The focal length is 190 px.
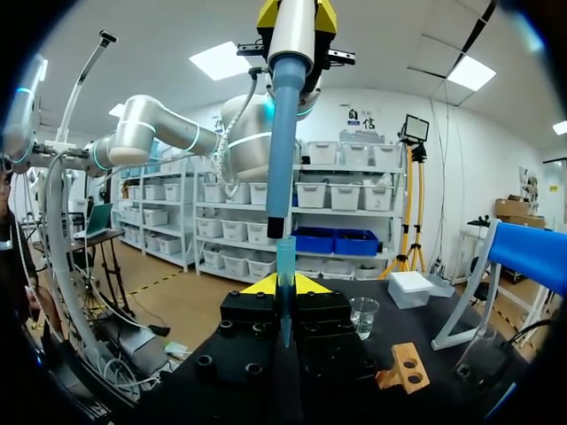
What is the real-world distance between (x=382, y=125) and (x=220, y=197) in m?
2.247

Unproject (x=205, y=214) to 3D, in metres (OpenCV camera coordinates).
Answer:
(-1.253, 0.120, 2.662)

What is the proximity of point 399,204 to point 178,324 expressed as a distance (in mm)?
2571

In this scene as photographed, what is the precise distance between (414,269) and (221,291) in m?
2.124

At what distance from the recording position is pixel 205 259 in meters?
2.404

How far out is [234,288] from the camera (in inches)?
76.84

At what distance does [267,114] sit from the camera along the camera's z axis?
32.8cm

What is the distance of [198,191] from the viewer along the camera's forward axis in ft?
7.981

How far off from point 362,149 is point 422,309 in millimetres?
1586

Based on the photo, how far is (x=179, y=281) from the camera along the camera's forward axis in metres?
1.899

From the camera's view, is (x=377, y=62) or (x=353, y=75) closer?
(x=377, y=62)

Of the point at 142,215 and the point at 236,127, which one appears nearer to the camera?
the point at 236,127

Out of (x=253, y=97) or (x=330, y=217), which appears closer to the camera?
(x=253, y=97)

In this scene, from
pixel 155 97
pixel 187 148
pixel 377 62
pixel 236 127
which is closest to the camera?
pixel 236 127

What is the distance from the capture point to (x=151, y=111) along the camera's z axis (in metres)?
0.337

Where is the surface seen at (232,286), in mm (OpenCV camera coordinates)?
(-640, 930, 1981)

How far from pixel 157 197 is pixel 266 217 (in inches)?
71.66

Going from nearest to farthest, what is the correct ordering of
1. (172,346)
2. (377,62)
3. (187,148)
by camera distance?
(187,148) → (172,346) → (377,62)

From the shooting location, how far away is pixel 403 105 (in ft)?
6.380

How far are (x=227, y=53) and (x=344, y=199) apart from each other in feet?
6.552

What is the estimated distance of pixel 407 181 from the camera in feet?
4.769

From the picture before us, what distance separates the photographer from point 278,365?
24.1cm

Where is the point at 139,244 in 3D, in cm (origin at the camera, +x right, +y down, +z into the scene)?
(-271.7, 69.9, 259.5)
